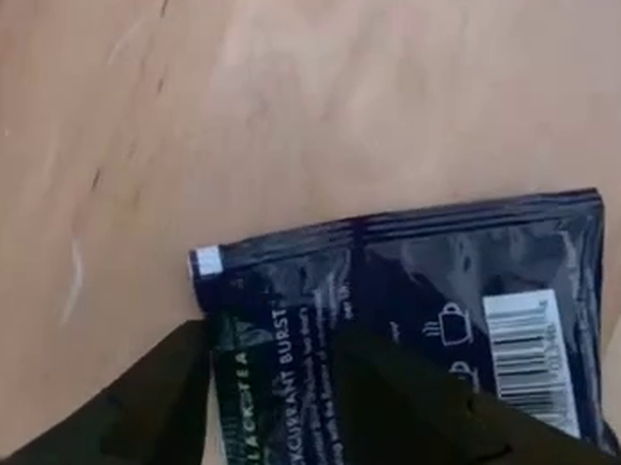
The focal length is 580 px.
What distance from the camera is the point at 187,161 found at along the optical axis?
0.312 ft

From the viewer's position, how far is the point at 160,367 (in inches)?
3.16

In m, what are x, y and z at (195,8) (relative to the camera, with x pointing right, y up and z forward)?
(-0.019, 0.037, 0.094)

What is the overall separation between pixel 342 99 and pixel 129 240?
43mm

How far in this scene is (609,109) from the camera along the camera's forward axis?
110 mm

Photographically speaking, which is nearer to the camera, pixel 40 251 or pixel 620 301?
pixel 40 251

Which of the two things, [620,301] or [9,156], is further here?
[620,301]

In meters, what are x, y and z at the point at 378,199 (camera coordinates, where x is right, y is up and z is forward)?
(0.011, 0.006, 0.102)

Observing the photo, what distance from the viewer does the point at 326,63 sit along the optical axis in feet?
0.32

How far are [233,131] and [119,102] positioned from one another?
0.02 meters

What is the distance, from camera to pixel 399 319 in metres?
0.10

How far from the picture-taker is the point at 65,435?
0.198ft

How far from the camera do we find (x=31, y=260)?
91 mm

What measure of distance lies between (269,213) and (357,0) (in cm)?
3.8

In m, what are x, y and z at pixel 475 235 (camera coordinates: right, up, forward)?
(0.026, 0.000, 0.099)

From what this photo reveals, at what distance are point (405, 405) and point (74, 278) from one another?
0.06 m

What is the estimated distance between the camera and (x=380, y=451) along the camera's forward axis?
8.4 cm

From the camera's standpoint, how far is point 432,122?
103 mm

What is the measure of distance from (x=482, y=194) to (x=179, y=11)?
0.06 metres
